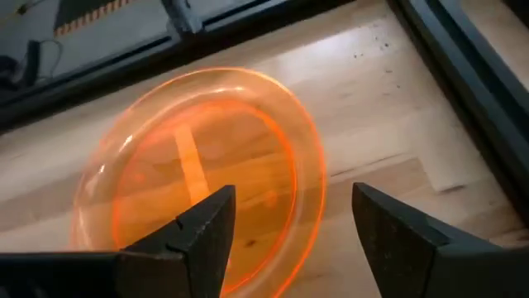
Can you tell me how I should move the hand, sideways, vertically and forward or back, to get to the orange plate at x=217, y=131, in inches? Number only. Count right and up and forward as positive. (-1.7, 0.2, 2.8)
